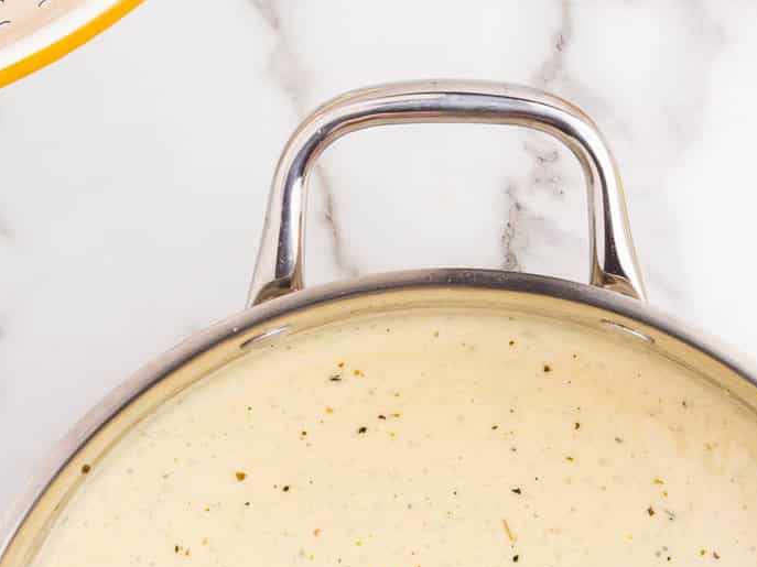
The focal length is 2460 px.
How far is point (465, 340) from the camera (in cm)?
70.1
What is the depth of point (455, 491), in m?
0.70
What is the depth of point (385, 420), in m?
0.70
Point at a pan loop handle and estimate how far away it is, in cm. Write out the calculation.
Location: (445, 106)
Opposite edges: (274, 173), (615, 165)
Span in pixels = sqrt((615 - 274)^2 + (173 - 165)^2) = 341 px
Actual span: about 8.9 cm
Distance from the camera = focal length * actual span / span in pixels = 2460 * 8.9 / 341 = 64.2 cm
